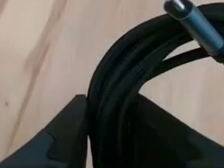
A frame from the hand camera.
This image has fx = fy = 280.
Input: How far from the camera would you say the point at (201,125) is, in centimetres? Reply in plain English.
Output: Looks like 24.8 cm.
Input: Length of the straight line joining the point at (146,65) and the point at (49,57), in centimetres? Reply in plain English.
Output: It's about 14.2 cm.
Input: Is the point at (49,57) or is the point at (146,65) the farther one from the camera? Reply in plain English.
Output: The point at (49,57), I'd say.
